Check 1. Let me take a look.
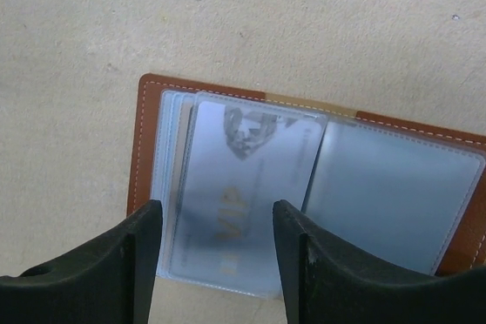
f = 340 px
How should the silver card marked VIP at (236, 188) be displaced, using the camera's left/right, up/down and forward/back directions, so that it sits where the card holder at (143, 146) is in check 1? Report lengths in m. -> left 0.045 metres, up 0.020 metres, forward 0.010 metres
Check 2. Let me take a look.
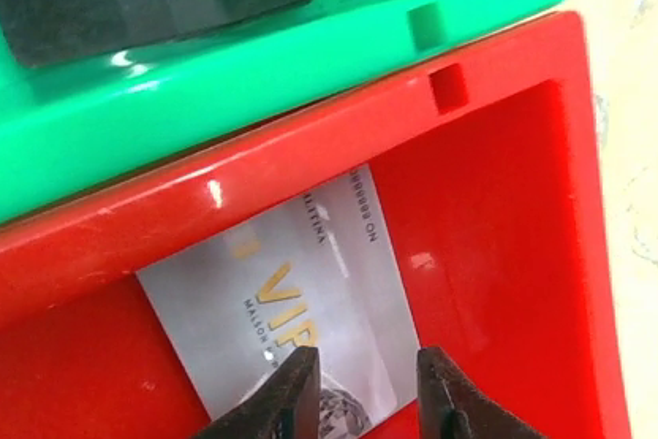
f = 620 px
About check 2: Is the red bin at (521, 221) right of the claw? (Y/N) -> Y
